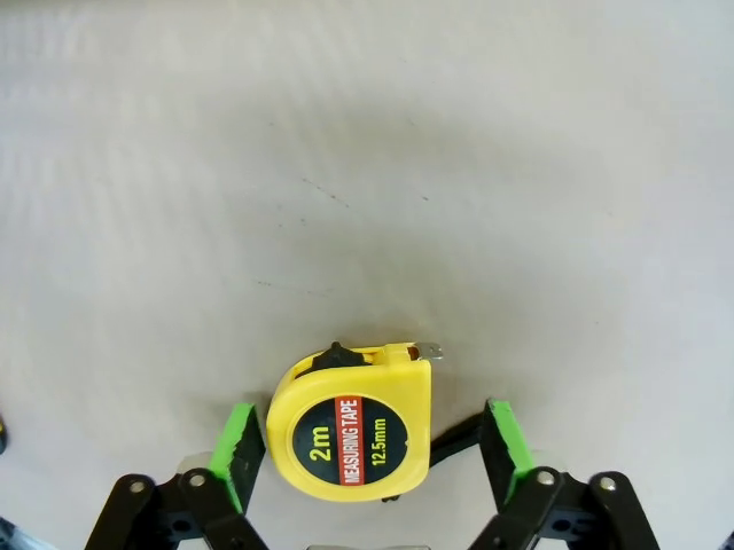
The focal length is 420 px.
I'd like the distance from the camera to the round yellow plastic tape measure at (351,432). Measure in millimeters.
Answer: Approx. 133mm.
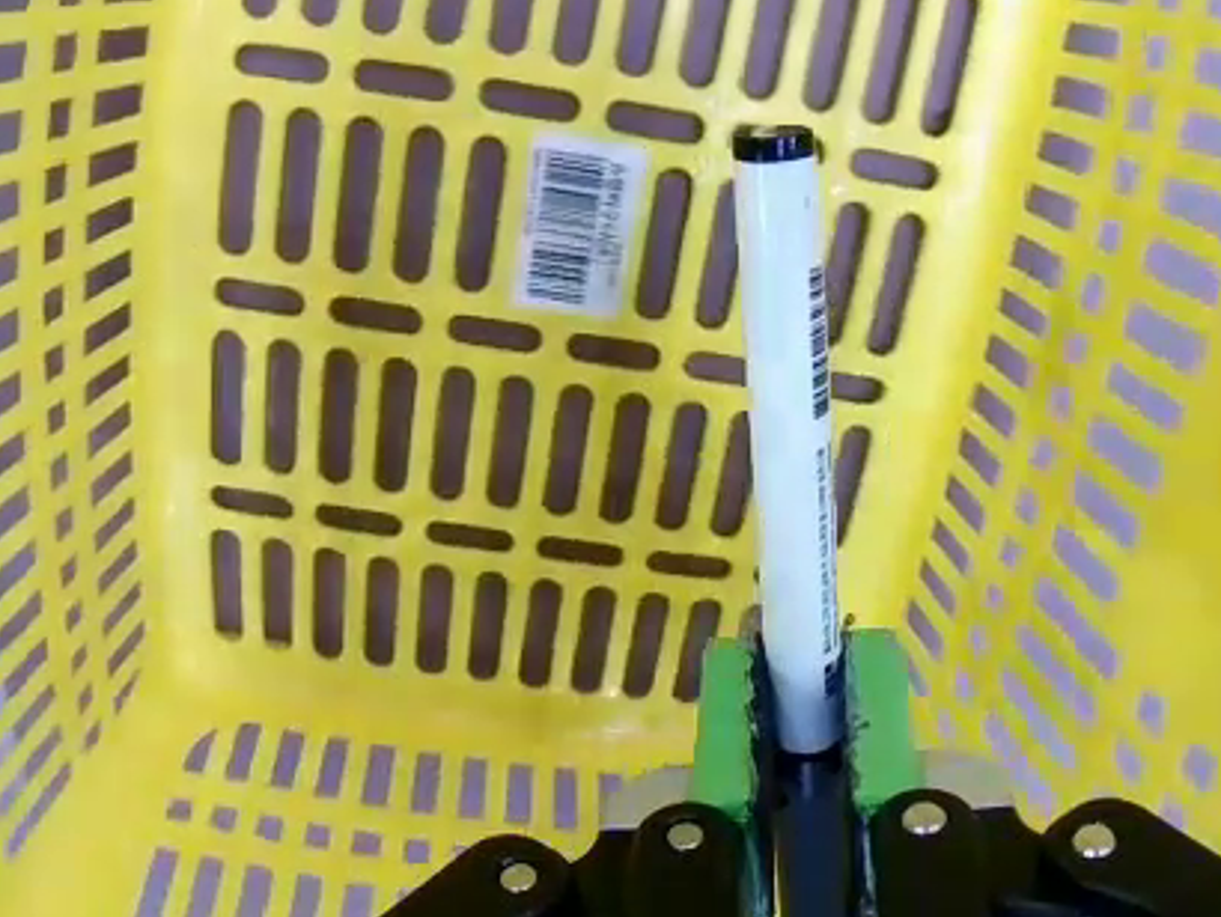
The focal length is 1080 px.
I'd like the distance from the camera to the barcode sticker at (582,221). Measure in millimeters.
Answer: Approx. 234mm.
